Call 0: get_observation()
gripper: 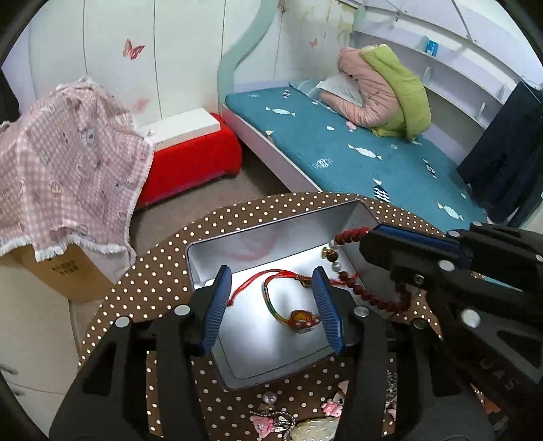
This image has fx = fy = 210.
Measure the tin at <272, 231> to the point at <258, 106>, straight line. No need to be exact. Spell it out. one hundred thirteen centimetres
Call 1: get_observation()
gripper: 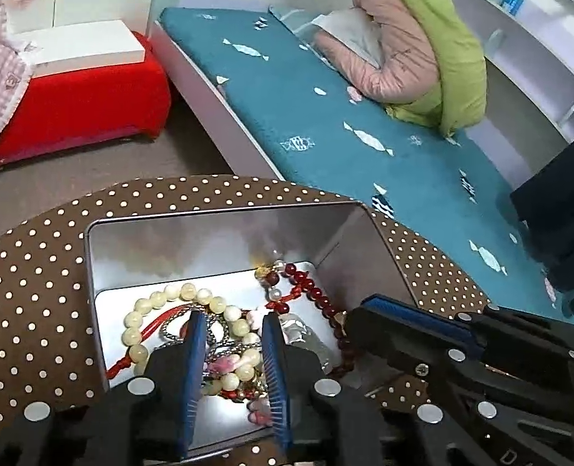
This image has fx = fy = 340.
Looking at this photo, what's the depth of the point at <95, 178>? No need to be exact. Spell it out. one hundred one centimetres
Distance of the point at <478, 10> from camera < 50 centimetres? no
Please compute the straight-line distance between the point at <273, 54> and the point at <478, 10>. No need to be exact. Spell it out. one hundred one centimetres
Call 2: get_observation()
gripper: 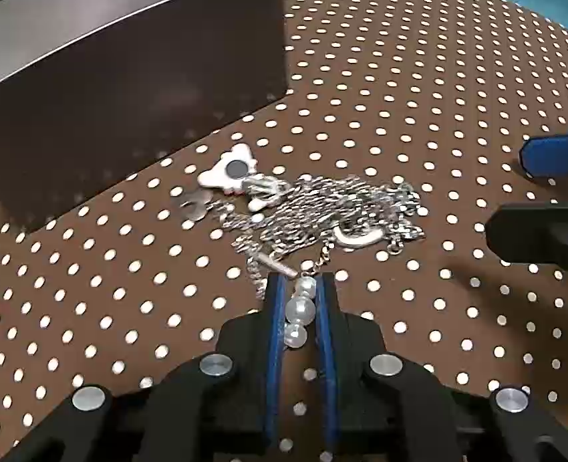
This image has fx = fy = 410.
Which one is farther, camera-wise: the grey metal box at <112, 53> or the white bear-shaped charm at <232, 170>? the white bear-shaped charm
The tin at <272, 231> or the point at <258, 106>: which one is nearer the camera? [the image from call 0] the tin at <272, 231>
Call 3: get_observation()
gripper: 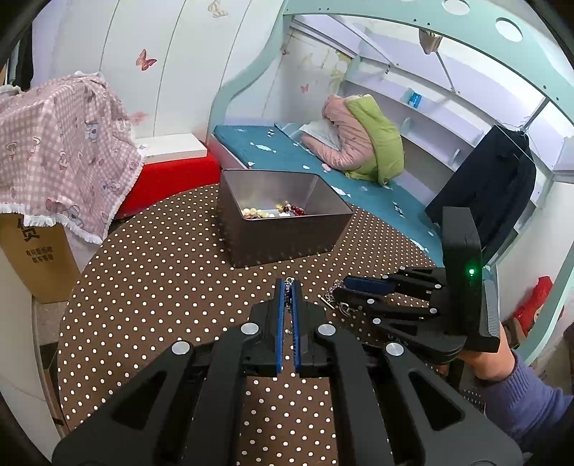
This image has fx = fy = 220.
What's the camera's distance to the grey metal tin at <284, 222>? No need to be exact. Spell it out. twenty-one centimetres
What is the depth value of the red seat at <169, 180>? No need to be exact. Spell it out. one hundred four centimetres
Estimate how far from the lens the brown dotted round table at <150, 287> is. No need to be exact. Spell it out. eighteen centimetres
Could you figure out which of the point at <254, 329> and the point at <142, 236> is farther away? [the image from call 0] the point at <142, 236>
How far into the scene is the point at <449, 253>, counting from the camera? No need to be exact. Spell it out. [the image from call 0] six centimetres
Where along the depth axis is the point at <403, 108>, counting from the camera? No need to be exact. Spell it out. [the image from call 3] one hundred thirty-five centimetres
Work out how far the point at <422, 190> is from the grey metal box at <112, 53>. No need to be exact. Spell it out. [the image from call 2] thirteen centimetres
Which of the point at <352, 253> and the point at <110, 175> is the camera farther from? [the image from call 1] the point at <110, 175>
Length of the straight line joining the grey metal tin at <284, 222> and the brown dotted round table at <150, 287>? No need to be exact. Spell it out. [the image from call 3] fifteen centimetres
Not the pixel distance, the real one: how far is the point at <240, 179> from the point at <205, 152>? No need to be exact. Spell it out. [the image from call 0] thirty-two centimetres
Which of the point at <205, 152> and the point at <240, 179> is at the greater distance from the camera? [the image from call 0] the point at <240, 179>
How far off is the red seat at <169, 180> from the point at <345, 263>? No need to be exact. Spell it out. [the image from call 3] one hundred eight centimetres
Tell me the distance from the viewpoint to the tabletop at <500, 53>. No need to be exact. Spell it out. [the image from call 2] twenty-one centimetres
